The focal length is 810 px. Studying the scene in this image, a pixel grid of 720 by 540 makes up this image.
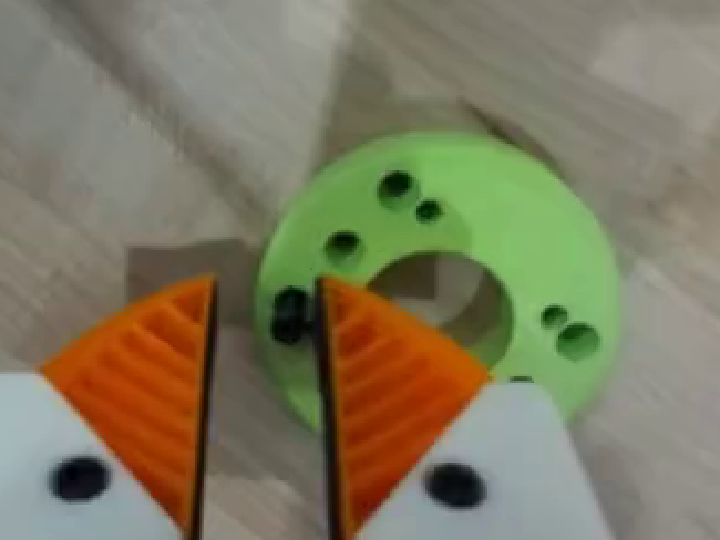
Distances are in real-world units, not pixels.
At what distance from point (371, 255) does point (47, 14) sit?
101 mm

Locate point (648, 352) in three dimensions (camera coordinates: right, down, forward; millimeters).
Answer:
(76, 22, 229)

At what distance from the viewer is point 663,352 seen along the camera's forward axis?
22.9cm

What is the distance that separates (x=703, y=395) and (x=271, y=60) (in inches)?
5.76

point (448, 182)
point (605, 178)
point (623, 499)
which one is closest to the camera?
point (448, 182)

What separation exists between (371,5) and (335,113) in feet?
0.089

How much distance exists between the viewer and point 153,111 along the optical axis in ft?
0.670

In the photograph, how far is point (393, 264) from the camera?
218mm

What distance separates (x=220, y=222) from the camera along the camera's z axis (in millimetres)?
215

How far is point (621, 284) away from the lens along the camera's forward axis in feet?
0.728

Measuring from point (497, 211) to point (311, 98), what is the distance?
0.054m

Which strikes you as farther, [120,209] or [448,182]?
[120,209]

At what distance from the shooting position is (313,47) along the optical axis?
200mm

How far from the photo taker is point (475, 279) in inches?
8.62

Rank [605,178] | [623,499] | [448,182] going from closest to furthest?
1. [448,182]
2. [605,178]
3. [623,499]

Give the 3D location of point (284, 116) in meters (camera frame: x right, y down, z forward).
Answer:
(-0.019, -0.039, 0.205)

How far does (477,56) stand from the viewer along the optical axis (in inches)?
7.93

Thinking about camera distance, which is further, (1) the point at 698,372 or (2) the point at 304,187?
(1) the point at 698,372

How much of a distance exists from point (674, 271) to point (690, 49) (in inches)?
2.19

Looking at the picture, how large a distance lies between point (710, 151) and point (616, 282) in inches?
1.63

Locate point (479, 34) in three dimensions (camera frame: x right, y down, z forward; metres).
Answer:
(0.028, -0.057, 0.200)

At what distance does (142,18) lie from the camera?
196 millimetres
